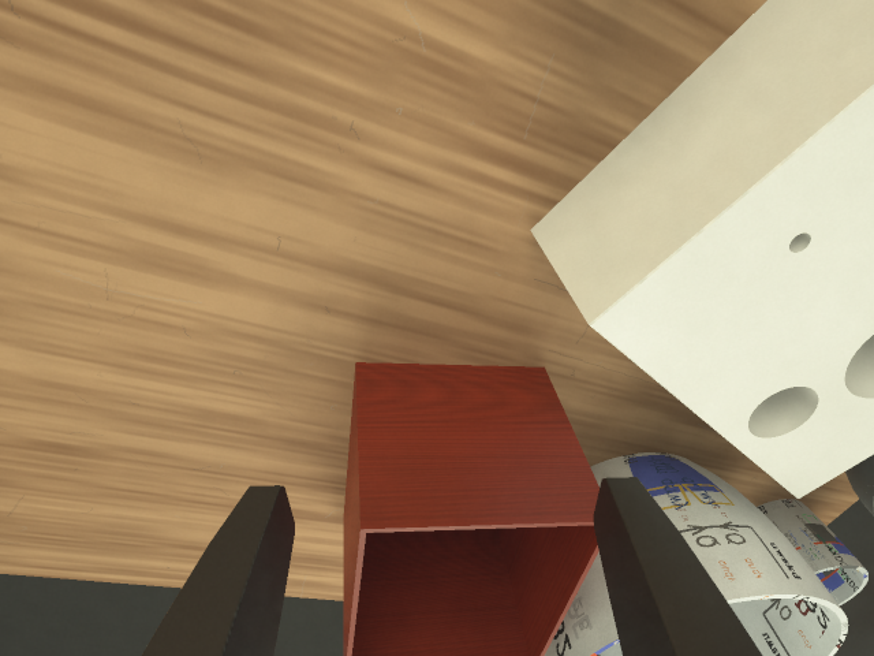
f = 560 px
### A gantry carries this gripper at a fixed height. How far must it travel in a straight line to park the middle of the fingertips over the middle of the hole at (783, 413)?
approx. 0.13 m

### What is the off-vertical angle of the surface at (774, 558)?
approx. 2 deg

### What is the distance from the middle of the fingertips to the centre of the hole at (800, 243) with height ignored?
approx. 0.11 m

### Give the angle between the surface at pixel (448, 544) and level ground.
approx. 90 deg

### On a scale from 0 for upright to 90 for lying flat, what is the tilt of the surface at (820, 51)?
approx. 0 deg

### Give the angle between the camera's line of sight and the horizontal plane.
approx. 53 deg

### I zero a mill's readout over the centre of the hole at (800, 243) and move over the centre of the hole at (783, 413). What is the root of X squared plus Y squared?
approx. 0.07 m

